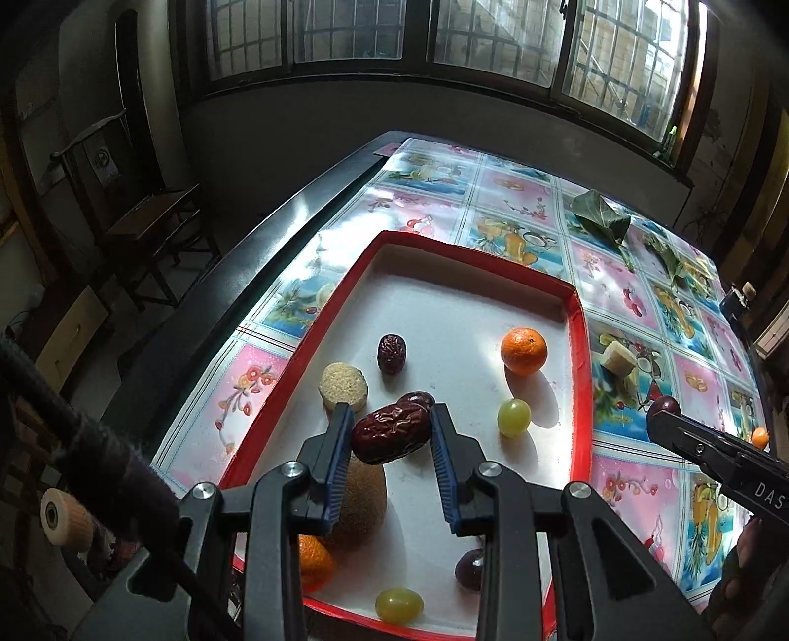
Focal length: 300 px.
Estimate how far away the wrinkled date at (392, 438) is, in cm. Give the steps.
Real size ~ 2.0 cm
Edge pixels: (381, 408), (400, 457)
Apparent size = sqrt((400 - 381)**2 + (457 - 408)**2) = 53 px
Depth = focal length * real size / apparent size = 300 * 2.0 / 53 = 11.3 cm
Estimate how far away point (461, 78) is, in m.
0.911
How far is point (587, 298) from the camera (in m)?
0.288
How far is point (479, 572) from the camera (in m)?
0.118
